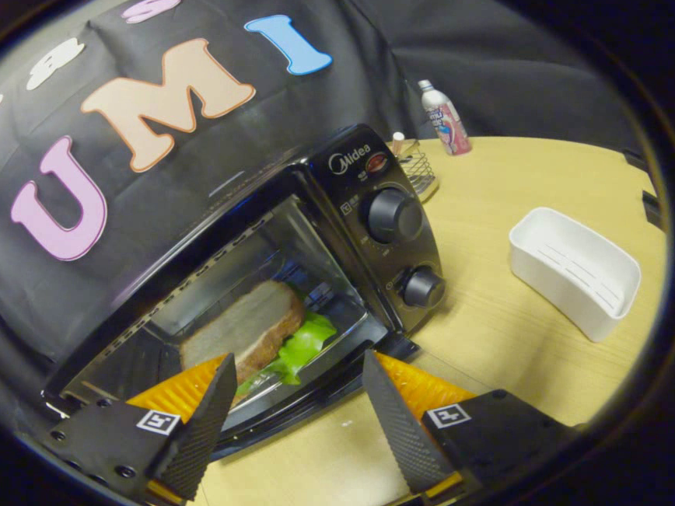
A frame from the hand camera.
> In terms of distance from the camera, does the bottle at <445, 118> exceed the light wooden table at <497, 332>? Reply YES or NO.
YES.
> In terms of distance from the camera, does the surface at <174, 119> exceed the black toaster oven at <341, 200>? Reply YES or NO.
YES.
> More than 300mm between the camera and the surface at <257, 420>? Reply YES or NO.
NO.
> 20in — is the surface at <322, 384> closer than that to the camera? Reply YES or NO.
YES.
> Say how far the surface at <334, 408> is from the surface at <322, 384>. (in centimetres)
4.2cm.
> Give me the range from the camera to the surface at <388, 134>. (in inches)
29.7in.
